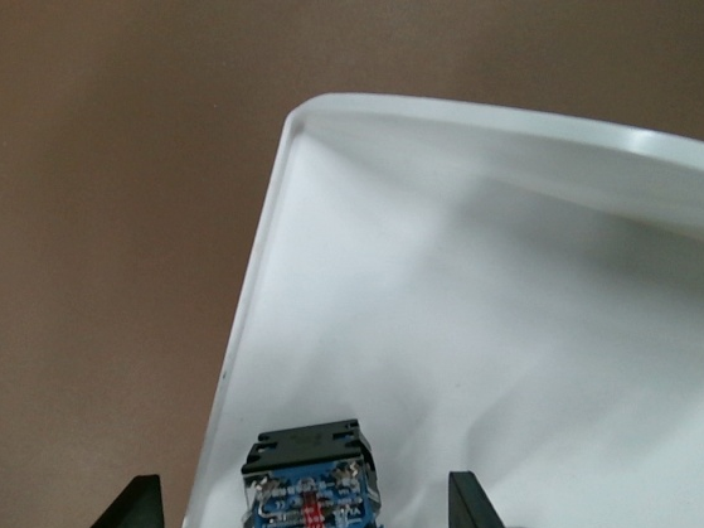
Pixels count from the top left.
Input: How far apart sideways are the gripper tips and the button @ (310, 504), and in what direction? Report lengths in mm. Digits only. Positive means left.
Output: -3
